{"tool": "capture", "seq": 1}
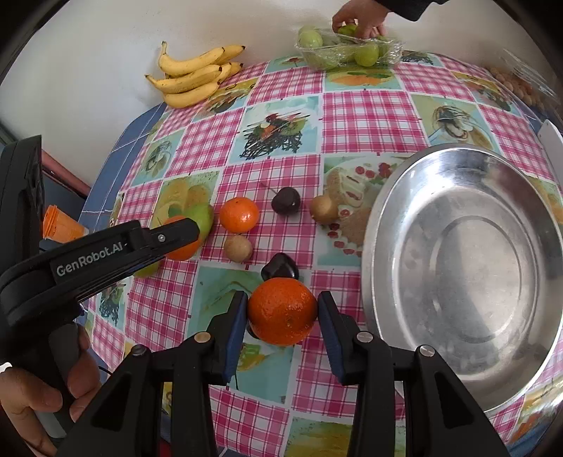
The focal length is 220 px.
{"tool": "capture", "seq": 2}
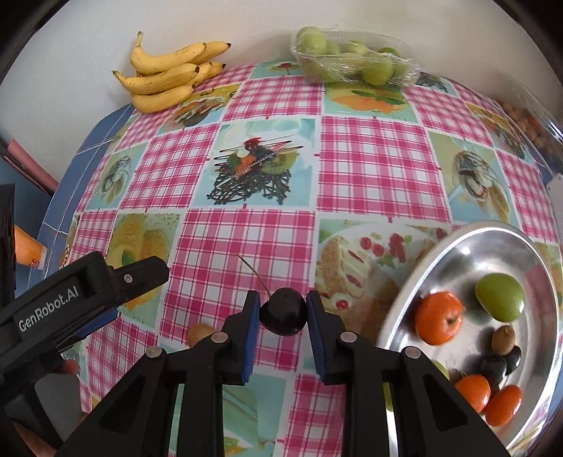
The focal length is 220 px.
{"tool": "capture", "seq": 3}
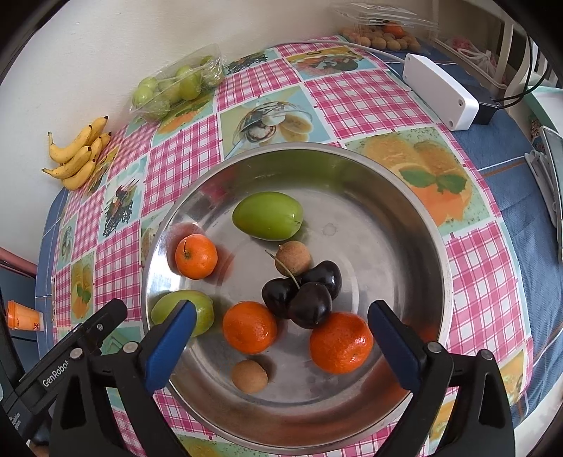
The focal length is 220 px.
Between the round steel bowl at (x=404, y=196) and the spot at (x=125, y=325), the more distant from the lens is the spot at (x=125, y=325).
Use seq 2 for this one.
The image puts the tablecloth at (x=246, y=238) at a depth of 0.175 m.
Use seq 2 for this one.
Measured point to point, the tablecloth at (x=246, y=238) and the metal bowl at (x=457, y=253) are 0.166 m apart.
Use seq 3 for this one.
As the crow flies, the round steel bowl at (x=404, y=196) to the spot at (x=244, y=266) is 0.133 m.
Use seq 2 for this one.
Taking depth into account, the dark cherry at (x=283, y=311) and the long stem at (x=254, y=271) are 0.057 m apart.
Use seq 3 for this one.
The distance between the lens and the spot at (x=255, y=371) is 0.130 m.
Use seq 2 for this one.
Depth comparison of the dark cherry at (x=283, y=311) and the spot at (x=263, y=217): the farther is the spot at (x=263, y=217).
